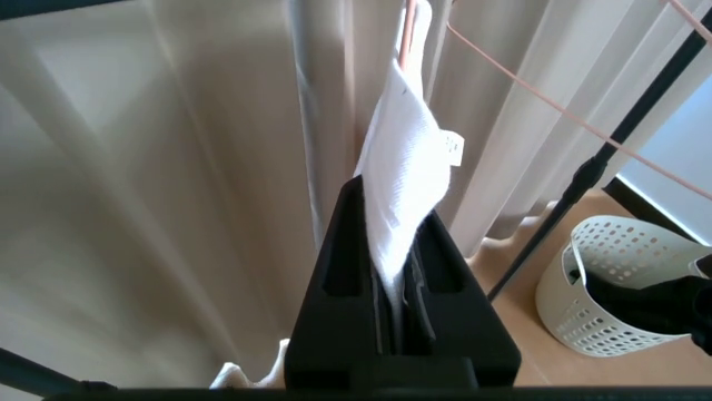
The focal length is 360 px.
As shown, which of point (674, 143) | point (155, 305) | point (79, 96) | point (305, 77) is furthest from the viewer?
point (674, 143)

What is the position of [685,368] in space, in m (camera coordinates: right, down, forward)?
(1.058, 0.536, 1.139)

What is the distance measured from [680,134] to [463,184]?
1.011 metres

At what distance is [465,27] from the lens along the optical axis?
21.18 inches

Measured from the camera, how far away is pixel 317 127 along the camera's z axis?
1.570ft

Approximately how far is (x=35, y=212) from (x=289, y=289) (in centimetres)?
51.9

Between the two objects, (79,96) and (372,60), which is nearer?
(79,96)

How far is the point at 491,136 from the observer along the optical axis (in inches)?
29.69

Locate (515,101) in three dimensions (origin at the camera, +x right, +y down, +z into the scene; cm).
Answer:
(33.9, -20.0, 74.7)

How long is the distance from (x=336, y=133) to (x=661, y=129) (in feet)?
4.763

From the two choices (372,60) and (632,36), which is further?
(632,36)

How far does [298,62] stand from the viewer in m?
0.409

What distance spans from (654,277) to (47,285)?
5.025 feet

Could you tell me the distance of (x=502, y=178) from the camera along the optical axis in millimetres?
1006

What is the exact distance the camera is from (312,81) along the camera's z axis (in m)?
0.427

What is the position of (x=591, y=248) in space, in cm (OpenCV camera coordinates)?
(84.1, 17.5, 126.1)

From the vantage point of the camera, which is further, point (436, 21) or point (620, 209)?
point (620, 209)

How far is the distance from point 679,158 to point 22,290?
185.5 cm

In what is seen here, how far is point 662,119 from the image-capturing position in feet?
4.139

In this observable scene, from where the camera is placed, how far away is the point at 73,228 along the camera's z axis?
0.454 metres

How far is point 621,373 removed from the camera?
113.2cm

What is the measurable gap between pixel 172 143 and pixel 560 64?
2.354 feet

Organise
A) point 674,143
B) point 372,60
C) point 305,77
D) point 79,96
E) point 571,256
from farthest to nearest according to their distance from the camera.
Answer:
1. point 674,143
2. point 571,256
3. point 372,60
4. point 305,77
5. point 79,96
